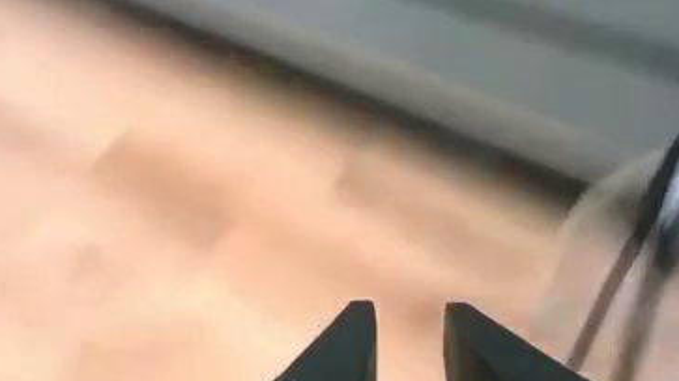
point-to-point distance the surface at (345, 331)–the surface at (444, 288) (centimetres) = 18.4
the surface at (376, 273) depth (centimetres) = 27.4
camera depth of the surface at (345, 331) (centimetres) = 9.0
the surface at (427, 141) ↔ the surface at (371, 363) distance (centimetres) = 24.6
camera range to the surface at (444, 288) (centimetres) = 26.7
distance camera to the surface at (221, 333) (centimetres) = 25.6
front-most of the surface at (287, 301), the surface at (371, 363) = surface at (371, 363)
estimated depth of the surface at (427, 141) (centimetres) = 31.9
